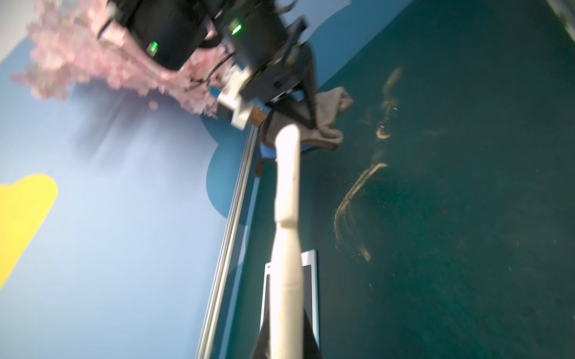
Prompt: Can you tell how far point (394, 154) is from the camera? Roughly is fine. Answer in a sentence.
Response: The depth at point (394, 154) is 34 centimetres.

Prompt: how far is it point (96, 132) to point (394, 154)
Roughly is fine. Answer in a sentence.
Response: The real-world distance between point (96, 132) and point (394, 154) is approximately 66 centimetres.

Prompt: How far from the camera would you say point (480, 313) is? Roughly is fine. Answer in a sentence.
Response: The depth at point (480, 313) is 21 centimetres.

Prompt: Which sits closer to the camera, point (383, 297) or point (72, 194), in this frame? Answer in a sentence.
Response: For point (383, 297) versus point (72, 194), closer to the camera is point (383, 297).

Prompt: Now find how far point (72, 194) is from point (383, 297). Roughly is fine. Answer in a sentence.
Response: The estimated distance from point (72, 194) to point (383, 297) is 64 centimetres.

